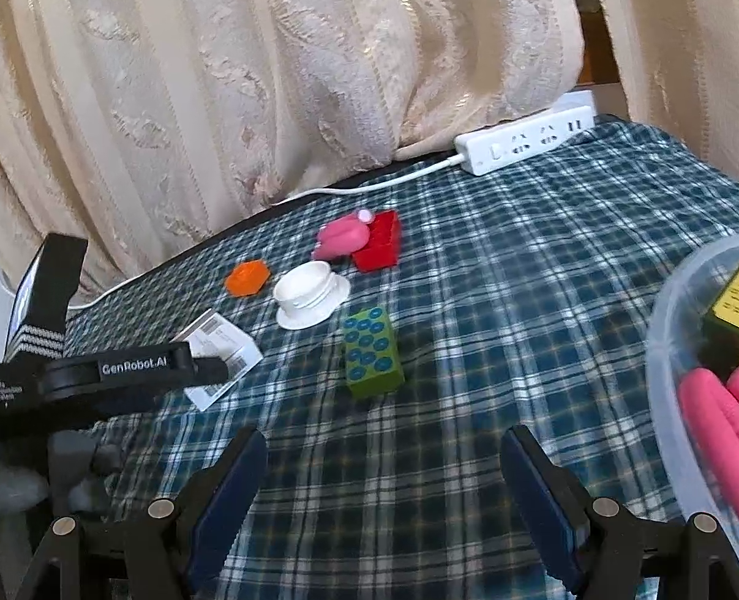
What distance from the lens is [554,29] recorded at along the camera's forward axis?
0.282 metres

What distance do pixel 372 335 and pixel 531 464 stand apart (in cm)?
14.6

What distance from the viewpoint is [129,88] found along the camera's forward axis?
39.8 cm

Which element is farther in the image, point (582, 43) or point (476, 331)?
point (582, 43)

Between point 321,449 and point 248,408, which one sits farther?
point 248,408

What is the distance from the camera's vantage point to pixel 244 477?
0.088 metres

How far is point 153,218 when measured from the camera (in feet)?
1.814

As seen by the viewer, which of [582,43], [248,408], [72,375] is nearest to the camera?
[72,375]

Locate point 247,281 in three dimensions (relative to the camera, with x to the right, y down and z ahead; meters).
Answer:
(-0.116, -0.019, 0.347)

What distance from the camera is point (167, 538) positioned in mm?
59

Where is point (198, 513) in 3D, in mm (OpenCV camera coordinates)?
(-38, 45, 66)

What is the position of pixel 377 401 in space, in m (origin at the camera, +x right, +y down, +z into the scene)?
(0.004, 0.055, 0.200)

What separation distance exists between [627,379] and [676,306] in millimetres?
43

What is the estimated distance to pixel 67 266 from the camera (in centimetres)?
15.9

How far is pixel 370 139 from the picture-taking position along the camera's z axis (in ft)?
1.429

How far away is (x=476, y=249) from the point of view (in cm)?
27.7

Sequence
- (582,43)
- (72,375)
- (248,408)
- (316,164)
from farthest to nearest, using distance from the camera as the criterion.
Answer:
(316,164), (582,43), (248,408), (72,375)

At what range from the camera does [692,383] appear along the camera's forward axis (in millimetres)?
111

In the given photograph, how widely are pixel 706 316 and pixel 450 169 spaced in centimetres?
34.9

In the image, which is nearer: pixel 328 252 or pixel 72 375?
pixel 72 375

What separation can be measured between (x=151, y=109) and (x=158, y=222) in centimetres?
19.9

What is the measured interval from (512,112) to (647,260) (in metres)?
0.240

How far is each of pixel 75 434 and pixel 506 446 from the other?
0.210 m
